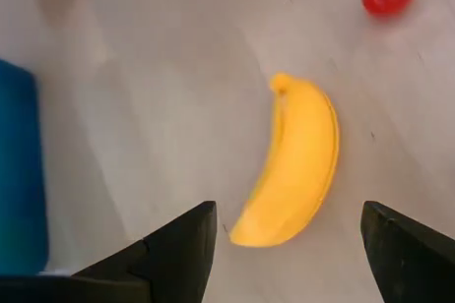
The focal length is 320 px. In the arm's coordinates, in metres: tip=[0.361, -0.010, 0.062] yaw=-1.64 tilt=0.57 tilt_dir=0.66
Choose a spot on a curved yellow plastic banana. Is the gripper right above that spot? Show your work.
Curved yellow plastic banana: pixel (285, 201)
Where the gripper would land: (324, 205)
Gap right in the image ≈ -0.015 m
Gap up in the image ≈ 0.003 m
Image right, in the arm's axes = (cos(yaw), sin(yaw)) = (cos(-1.64), sin(-1.64)) = (-0.069, -0.998)
Image up, in the arm's axes = (-sin(yaw), cos(yaw)) = (0.998, -0.069)
Move = gap right * image right + gap up * image up = -0.015 * (-0.069, -0.998) + 0.003 * (0.998, -0.069) = (0.004, 0.015) m
Goal = tip + move = (0.361, -0.010) + (0.004, 0.015) = (0.365, 0.005) m
Length of the move = sqrt(0.004^2 + 0.015^2) = 0.016 m
Lined up (within 0.02 m)? 0.016 < 0.02, so yes
